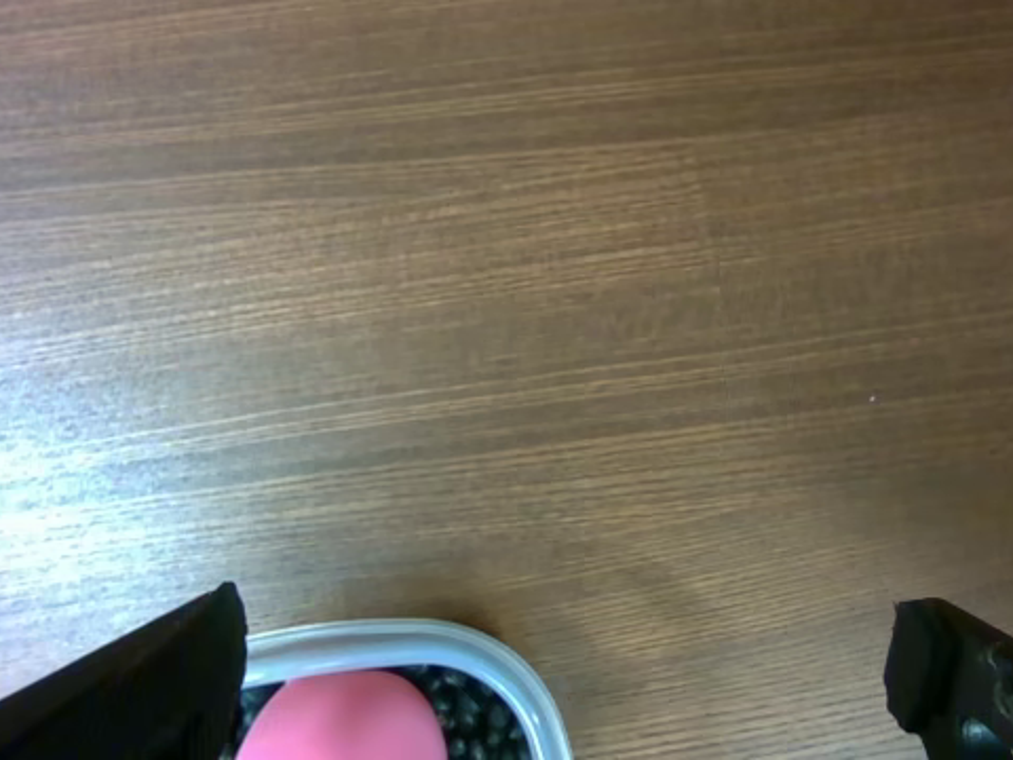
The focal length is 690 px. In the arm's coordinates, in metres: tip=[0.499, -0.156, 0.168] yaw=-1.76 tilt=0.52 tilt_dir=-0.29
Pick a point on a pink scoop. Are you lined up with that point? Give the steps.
Pink scoop: at (347, 716)
Going straight down, the gripper lands at: (552, 504)
Error right in the picture ≈ -0.061 m
Error up in the picture ≈ -0.057 m
Picture right, in the arm's axes = (cos(yaw), sin(yaw)) = (cos(-1.76), sin(-1.76)) = (-0.188, -0.982)
Picture up, in the arm's axes = (-sin(yaw), cos(yaw)) = (0.982, -0.188)
Move = error right × picture right + error up × picture up = -0.061 × (-0.188, -0.982) + (-0.057) × (0.982, -0.188) = (-0.045, 0.071) m
Target = tip + move = (0.499, -0.156) + (-0.045, 0.071) = (0.454, -0.085) m
Length of the move = √((-0.045)² + 0.071²) = 0.084 m
Lined up (within 0.02 m)? 0.084 ≥ 0.02, so no
